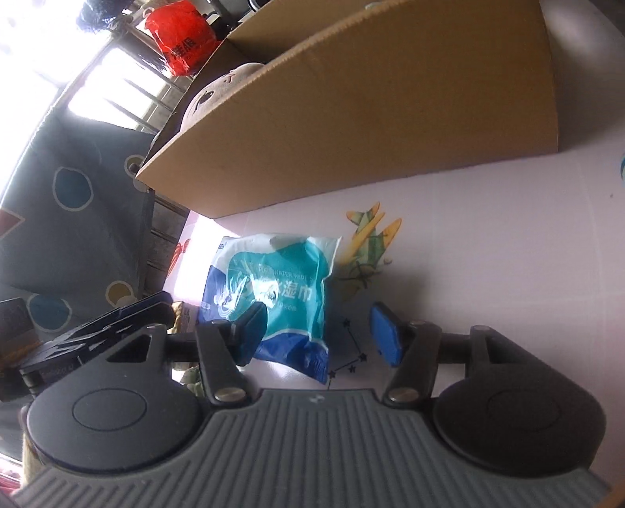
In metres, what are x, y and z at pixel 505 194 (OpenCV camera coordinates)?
(0.116, -0.035, 0.147)

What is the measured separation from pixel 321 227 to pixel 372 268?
64mm

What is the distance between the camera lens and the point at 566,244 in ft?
0.375

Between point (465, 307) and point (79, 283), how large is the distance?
150.0 centimetres

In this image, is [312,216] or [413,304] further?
[312,216]

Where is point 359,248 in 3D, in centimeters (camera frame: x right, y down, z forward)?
(3.4, -0.4, 21.1)

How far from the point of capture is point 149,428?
0.152 ft

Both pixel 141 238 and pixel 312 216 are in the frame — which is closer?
pixel 312 216

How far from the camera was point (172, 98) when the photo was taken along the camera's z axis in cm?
145.7

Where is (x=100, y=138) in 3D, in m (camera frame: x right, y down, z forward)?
(-1.061, -0.562, 1.107)

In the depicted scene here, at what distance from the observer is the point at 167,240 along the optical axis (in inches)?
58.91

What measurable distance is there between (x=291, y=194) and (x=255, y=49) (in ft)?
0.947

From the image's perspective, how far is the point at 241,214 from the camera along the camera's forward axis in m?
0.341

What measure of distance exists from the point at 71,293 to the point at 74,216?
360 millimetres

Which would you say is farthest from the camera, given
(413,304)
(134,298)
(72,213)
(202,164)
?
(134,298)

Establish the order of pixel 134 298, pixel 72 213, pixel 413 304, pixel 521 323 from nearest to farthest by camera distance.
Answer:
pixel 521 323 < pixel 413 304 < pixel 72 213 < pixel 134 298

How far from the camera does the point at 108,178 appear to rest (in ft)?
3.825

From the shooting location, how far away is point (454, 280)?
0.522 feet

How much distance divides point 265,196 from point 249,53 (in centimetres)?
28.3

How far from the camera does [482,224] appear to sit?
0.154 metres

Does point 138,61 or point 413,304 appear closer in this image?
point 413,304

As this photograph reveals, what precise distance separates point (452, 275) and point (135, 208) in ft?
4.947

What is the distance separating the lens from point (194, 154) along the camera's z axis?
0.228 metres
